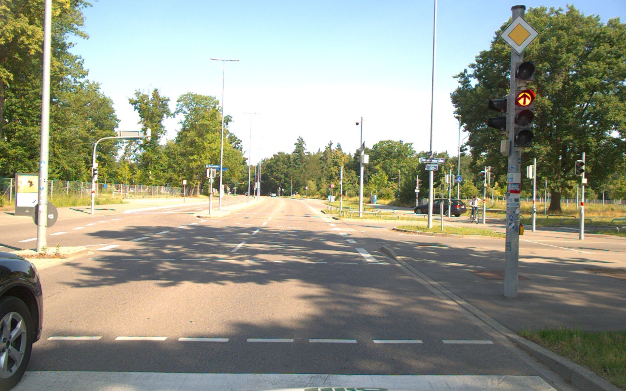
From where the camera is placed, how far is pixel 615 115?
45933 mm

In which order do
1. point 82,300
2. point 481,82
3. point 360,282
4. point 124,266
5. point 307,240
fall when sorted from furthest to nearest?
point 481,82, point 307,240, point 124,266, point 360,282, point 82,300

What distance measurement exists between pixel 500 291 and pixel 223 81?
39.0m

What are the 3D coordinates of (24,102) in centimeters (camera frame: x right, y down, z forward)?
(-2502, -727, 4487)

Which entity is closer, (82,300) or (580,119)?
(82,300)

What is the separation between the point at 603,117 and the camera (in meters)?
45.4

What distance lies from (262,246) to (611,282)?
8.91 m

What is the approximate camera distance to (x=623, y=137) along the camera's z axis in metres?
50.4

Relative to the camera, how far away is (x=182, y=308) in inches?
271

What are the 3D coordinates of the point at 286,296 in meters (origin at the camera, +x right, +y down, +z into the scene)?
(-0.48, 1.47, 7.82)

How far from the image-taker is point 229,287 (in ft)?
28.0

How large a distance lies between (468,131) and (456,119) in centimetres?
169

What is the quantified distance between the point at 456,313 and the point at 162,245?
10307 mm

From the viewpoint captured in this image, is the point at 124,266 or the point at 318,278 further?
the point at 124,266

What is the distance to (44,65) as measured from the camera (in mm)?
12007

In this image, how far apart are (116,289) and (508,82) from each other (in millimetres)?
49984

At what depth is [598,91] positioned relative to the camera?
5109 centimetres

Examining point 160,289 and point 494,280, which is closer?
point 160,289

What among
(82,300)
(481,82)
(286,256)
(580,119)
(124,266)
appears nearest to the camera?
(82,300)

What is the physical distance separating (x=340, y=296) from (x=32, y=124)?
4653 centimetres

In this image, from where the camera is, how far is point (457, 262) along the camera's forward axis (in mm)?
11828

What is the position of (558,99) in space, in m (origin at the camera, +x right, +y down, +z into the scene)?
(21.83, -8.05, 47.85)

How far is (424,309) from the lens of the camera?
7076 millimetres
